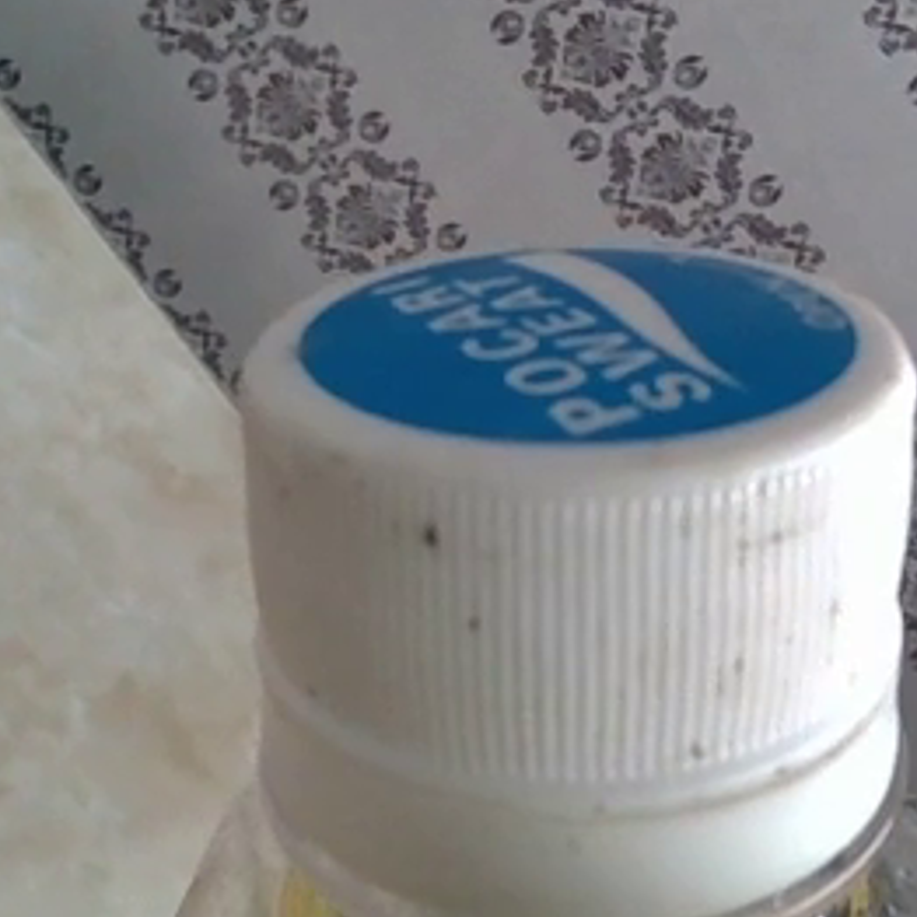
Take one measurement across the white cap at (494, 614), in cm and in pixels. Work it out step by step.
Physical size ≈ 2.8 cm
Edge pixels: (264, 623), (897, 599)
Size in pixels = √((897 - 264)² + (623 - 599)²) = 633 px
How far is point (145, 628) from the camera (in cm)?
49.4
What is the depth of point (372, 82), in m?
0.61
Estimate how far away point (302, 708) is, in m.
0.06
